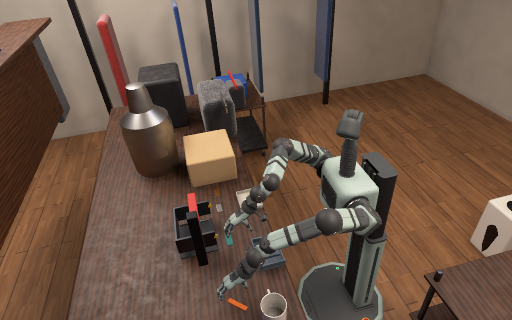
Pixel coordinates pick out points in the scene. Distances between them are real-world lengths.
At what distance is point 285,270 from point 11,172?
165.5cm

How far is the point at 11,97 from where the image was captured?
2.103 metres

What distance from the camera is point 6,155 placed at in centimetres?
191.9

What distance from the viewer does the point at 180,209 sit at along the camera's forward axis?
1675 mm

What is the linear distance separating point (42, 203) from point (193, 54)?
2331 mm

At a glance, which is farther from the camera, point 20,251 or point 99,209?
point 20,251

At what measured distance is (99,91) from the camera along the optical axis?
410.0 centimetres

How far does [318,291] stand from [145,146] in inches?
54.13

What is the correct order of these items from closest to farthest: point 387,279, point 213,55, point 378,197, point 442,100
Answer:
point 378,197 → point 387,279 → point 213,55 → point 442,100

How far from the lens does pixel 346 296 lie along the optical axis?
205.7cm

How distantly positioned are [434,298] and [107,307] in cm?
204.5

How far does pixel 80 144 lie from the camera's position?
415.5 centimetres

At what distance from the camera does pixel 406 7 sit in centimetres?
447.1

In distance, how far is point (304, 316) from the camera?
1327mm

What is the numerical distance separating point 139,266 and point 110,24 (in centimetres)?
268.0

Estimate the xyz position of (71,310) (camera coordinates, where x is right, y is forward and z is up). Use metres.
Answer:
(-0.776, 1.412, -0.633)

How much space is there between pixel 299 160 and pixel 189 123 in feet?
4.344

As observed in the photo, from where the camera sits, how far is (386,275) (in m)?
2.430

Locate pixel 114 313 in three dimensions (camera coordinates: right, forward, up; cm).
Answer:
(-58.5, 138.9, -63.5)

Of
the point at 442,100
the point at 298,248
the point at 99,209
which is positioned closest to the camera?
the point at 99,209

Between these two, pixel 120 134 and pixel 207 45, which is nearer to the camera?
pixel 120 134

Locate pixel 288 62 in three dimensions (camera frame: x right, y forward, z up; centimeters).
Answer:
(43.5, 449.9, 130.7)

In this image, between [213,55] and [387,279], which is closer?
[387,279]
